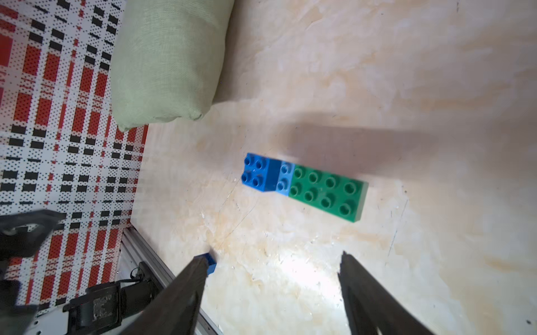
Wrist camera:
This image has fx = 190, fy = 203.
Input: Guess the length of the green brick. A rough figure will do.
Output: 6 cm
Input: Let me know the depth of the green brick. A rough figure will do.
Output: 16 cm
